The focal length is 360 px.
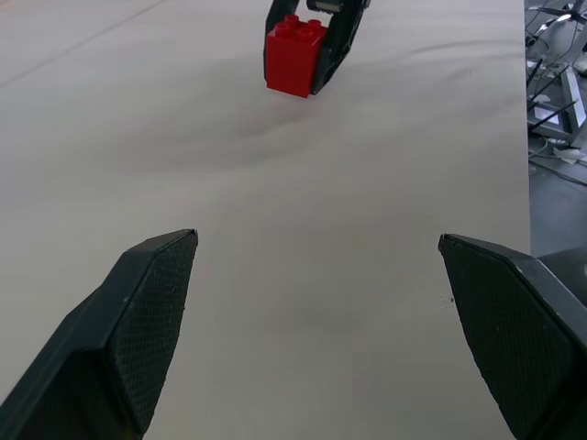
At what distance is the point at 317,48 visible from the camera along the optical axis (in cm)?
23.3

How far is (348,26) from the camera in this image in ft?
0.782

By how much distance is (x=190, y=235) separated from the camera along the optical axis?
0.098 m

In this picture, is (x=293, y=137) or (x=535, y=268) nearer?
(x=535, y=268)

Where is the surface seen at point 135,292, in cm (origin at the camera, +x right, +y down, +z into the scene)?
(-2.8, 1.3, 6.4)

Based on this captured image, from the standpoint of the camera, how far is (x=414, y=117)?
0.266 m

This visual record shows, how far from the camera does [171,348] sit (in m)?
0.082

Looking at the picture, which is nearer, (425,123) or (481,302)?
(481,302)

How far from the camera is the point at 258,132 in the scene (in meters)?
0.254

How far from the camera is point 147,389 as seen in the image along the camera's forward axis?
0.068m

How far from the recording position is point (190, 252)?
0.098 metres

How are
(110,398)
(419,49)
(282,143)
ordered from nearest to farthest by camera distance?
(110,398) → (282,143) → (419,49)

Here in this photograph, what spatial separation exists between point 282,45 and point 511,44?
0.255m

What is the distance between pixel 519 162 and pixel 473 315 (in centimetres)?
19.0

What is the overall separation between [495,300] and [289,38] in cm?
20.7

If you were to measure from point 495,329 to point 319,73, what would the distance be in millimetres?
208

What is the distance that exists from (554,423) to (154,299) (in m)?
0.074

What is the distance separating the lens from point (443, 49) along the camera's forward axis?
34.3 centimetres

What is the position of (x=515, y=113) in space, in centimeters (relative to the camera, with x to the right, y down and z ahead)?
(16.9, -8.2, 27.1)

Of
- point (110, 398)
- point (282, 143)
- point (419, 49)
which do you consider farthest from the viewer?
point (419, 49)

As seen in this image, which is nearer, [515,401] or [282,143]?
[515,401]

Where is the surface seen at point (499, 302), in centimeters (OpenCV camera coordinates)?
(4.3, 1.7, 7.4)
